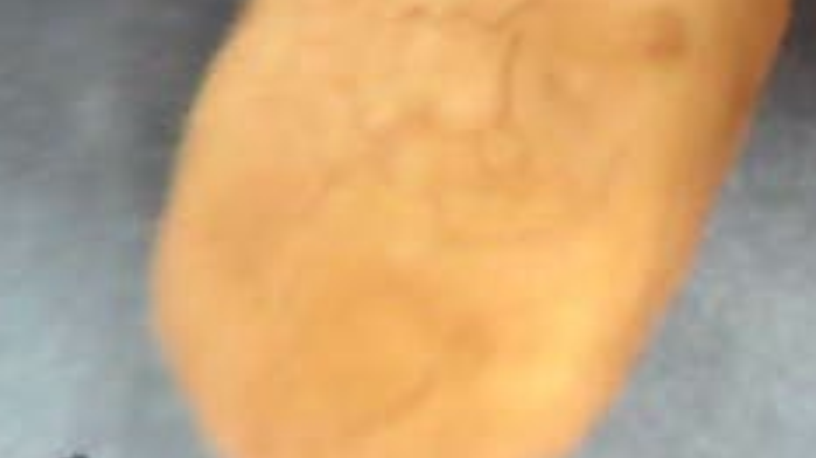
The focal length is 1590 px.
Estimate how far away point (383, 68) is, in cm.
15.8
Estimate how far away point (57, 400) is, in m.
0.240
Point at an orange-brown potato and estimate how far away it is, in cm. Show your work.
Position in the image: (481, 89)
Endpoints: (239, 21), (698, 240)
Span in pixels = √((698 - 239)² + (240 - 21)²) = 509 px
Physical span ≈ 5.3 cm
Depth = focal length × physical span / span in pixels = 1590 × 5.3 / 509 = 16.6 cm
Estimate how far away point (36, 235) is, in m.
0.236
